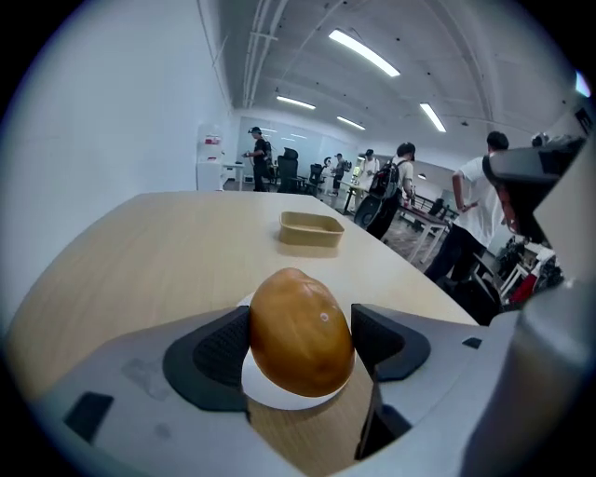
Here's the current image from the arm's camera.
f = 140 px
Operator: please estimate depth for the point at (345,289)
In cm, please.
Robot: Approximately 22.8 cm
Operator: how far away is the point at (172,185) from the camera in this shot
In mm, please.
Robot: Approximately 831 mm
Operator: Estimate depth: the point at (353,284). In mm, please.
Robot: Approximately 241 mm
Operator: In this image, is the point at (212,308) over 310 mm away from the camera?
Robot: No
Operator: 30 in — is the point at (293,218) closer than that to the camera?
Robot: Yes
